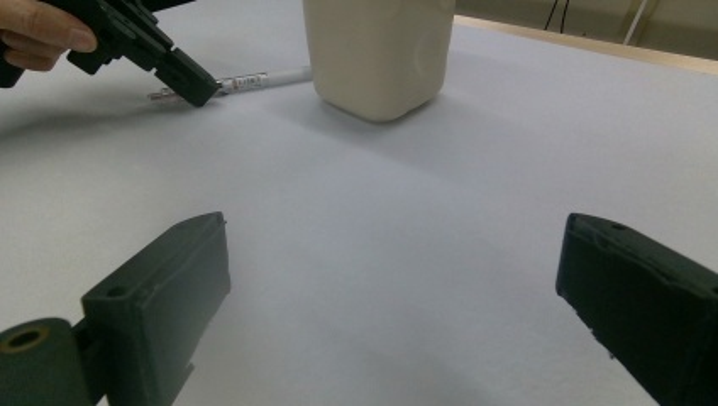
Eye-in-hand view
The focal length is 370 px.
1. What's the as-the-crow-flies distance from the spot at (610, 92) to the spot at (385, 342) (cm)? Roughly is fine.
around 27cm
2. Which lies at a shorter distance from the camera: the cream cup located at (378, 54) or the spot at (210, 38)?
the cream cup located at (378, 54)
